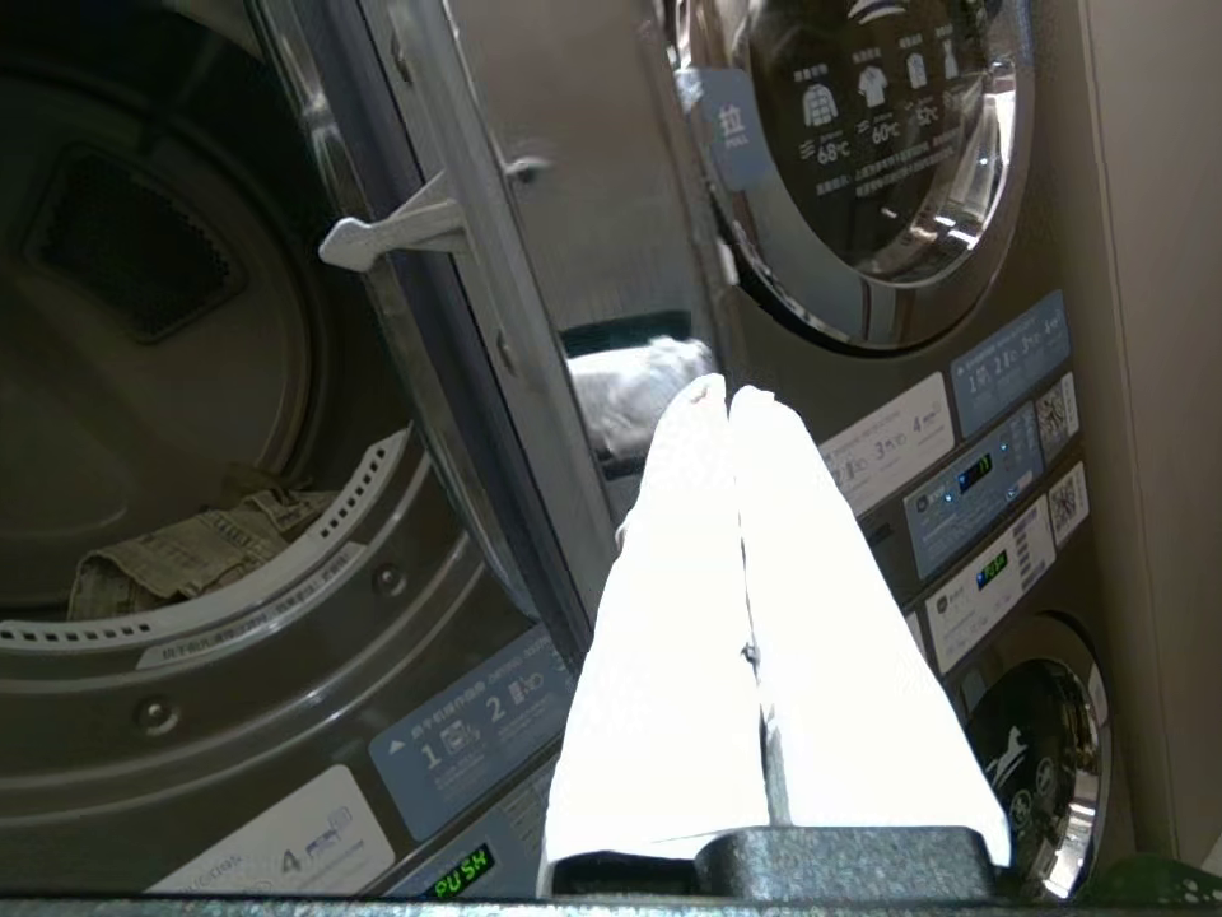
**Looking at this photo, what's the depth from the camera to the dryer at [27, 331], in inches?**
Close to 19 inches.

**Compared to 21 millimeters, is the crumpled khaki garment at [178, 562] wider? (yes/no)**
yes

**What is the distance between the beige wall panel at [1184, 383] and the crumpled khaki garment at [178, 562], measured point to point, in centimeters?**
Roughly 135 centimeters in a straight line.

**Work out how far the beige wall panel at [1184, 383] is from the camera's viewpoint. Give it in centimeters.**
Roughly 127 centimeters from the viewpoint.

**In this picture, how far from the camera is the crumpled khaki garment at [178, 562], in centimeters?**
It's roughly 53 centimeters from the lens.

